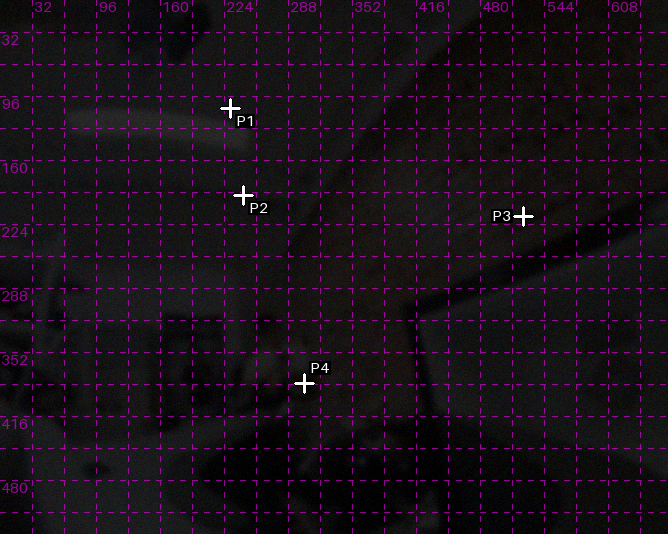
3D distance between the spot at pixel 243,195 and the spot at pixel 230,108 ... 0.95 m
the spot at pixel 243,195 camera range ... 2.25 m
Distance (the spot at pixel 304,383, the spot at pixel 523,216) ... 1.74 m
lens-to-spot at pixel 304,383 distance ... 1.61 m
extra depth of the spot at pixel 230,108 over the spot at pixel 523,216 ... 0.91 m
